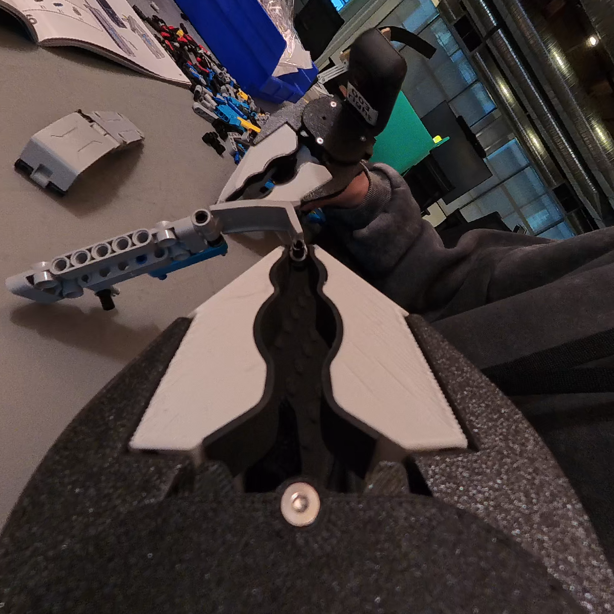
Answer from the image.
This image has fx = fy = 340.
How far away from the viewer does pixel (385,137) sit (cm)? ~137.9 cm
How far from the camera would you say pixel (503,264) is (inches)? ~15.1 in
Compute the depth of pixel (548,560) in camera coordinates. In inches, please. ~2.0 in
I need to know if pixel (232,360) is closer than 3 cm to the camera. Nope
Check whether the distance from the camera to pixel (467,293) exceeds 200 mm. Yep
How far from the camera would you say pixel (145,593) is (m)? ~0.046 m
